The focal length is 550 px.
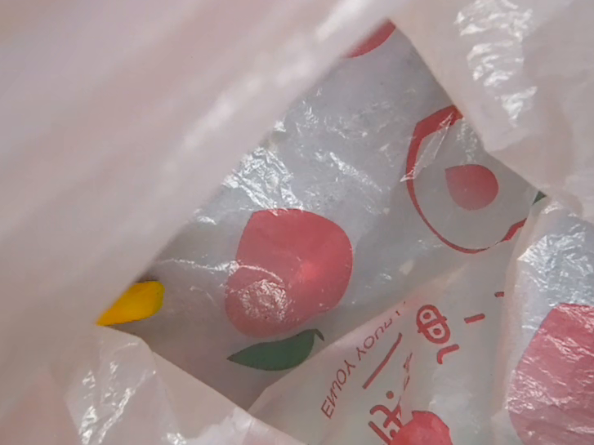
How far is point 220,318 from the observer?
211 mm

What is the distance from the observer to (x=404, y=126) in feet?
0.782

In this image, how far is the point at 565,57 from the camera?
0.101 m

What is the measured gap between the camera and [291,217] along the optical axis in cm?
21.9

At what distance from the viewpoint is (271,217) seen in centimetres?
21.6

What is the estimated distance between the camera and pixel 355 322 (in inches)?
9.21

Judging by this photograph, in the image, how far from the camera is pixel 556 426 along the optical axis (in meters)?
0.171
